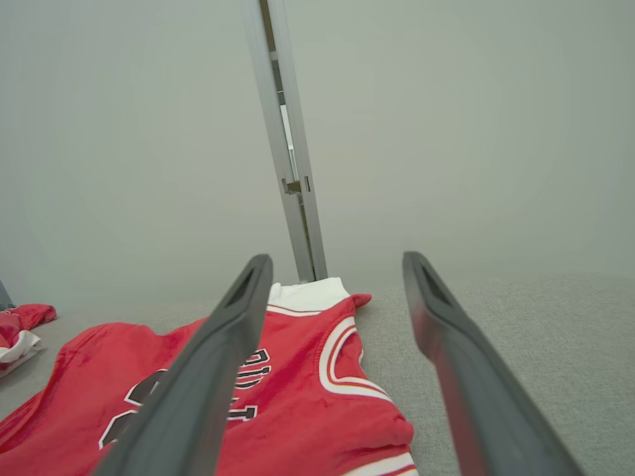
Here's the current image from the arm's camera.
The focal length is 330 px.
If you measured straight from the jersey at (x=299, y=410) to the spot at (x=338, y=125) with a ruler, what would you get?
A) 123 cm
B) 56 cm
C) 270 cm

B) 56 cm

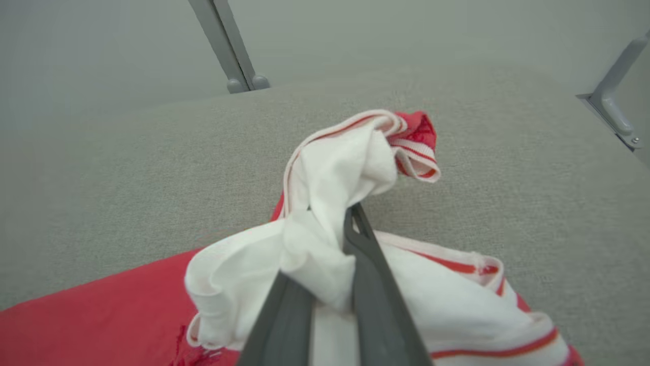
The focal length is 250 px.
If you measured straight from the spot at (x=122, y=232) to the spot at (x=172, y=188) with a ruler, what would you get?
A) 22 cm
B) 3 cm
C) 6 cm
D) 12 cm

C) 6 cm

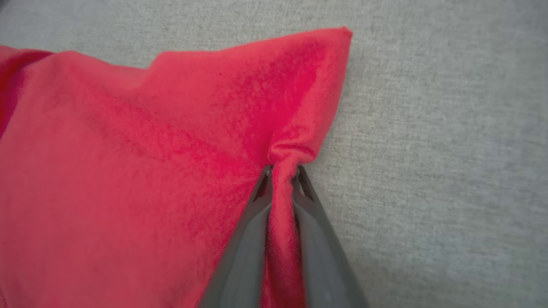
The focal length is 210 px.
If you measured straight from the spot at (x=436, y=26) to the spot at (x=505, y=101) with a ruler, what would you get?
A) 1 cm
B) 2 cm
C) 3 cm
D) 5 cm

D) 5 cm

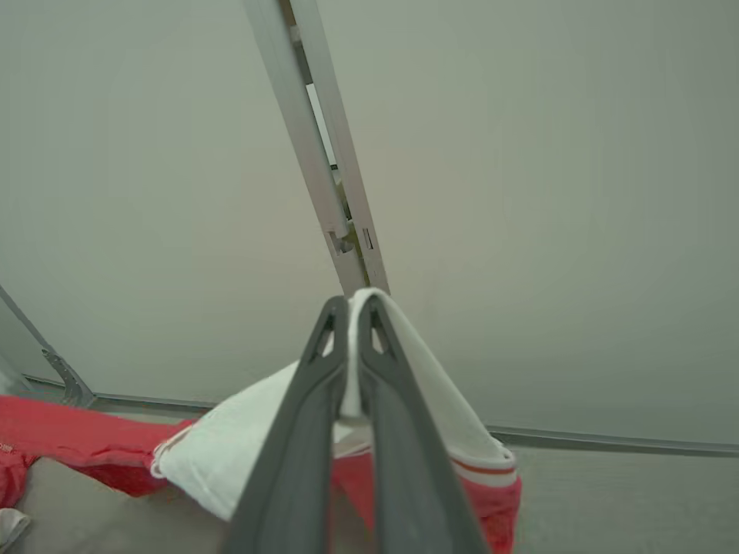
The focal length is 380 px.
If you measured straight from the spot at (x=512, y=294) to the spot at (x=103, y=338) with a ruler, what would you get?
A) 25 cm
B) 13 cm
C) 49 cm
D) 96 cm

D) 96 cm

